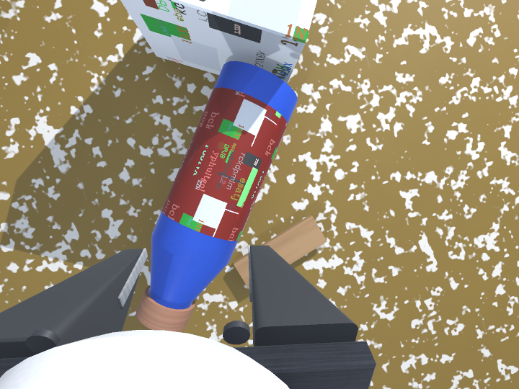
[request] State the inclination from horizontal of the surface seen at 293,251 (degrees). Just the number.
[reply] 0
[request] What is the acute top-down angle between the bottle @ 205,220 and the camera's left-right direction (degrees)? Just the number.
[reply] 67
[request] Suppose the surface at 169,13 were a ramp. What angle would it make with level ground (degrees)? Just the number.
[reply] 90
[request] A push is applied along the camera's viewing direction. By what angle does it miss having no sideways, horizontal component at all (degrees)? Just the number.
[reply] 5
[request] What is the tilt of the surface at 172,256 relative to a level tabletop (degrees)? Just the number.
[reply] 23
